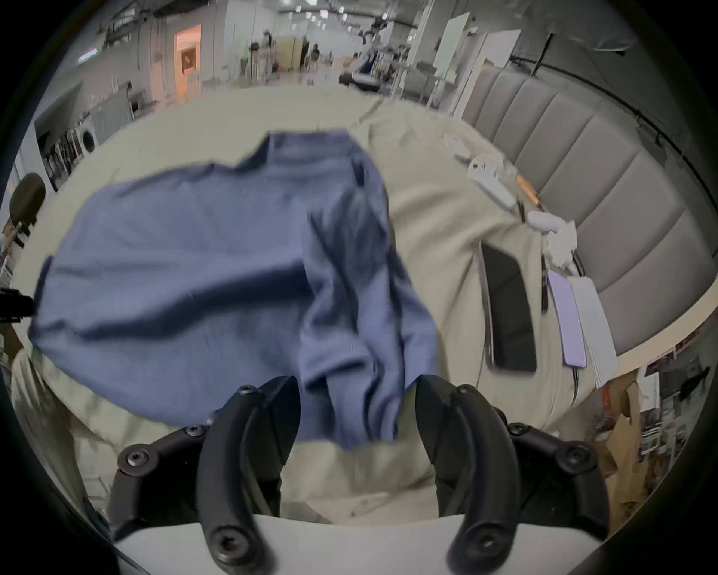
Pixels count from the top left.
Estimate the distance from the camera to the surface at (324,164). I need it in cm.
=> 25.9 cm
Depth difference? the surface at (381,143) vs. the surface at (433,256). I need it in cm.
=> 12.9 cm
Let me check the distance from the surface at (324,164) to the surface at (381,143). I need it in cm.
=> 16.9 cm
Let me know the depth of the surface at (232,276). I need it in cm.
=> 18.5 cm
What's the z-distance of the surface at (427,424) from the camera in cm?
=> 10.8 cm
Camera distance of the surface at (375,445) in cm?
=> 12.5 cm
Is the camera more than 9 cm away from the surface at (381,332)? Answer yes or no.
=> yes
Next, the distance between the surface at (232,276) and the surface at (433,256). I need it in cm.
=> 21.1 cm
